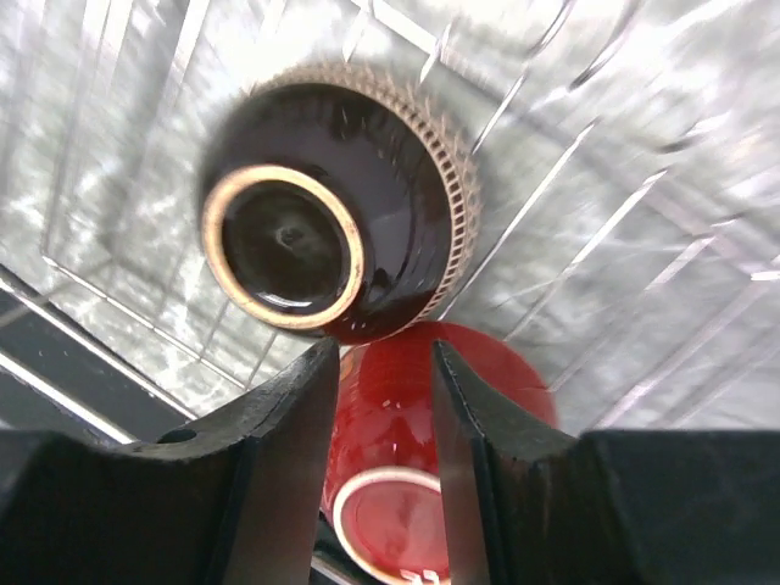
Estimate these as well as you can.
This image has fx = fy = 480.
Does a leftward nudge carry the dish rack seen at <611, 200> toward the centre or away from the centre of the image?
Toward the centre
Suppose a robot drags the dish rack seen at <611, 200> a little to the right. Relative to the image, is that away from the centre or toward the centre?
Away from the centre
